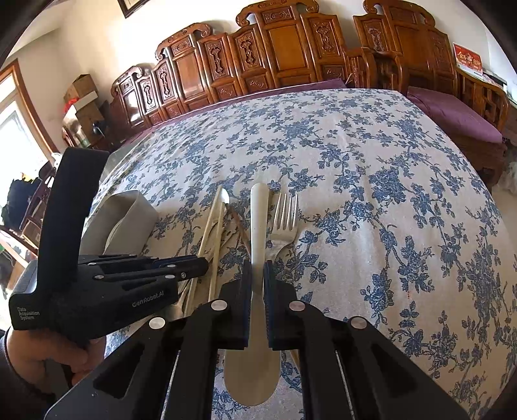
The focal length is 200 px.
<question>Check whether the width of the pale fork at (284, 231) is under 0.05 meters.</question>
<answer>yes</answer>
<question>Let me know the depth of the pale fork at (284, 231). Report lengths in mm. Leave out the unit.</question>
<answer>206</answer>
